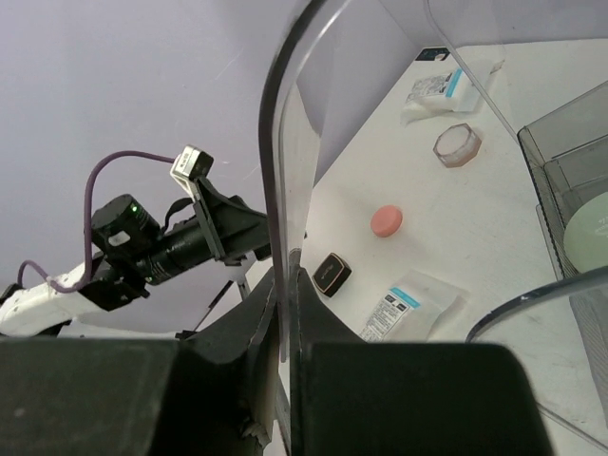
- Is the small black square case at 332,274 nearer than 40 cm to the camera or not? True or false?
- false
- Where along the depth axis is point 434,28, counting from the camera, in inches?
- 30.1 in
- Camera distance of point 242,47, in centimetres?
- 76.4 cm
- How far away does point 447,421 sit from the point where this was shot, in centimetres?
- 3.0 cm
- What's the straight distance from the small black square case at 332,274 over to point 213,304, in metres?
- 0.468 m
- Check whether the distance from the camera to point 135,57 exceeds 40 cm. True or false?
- true
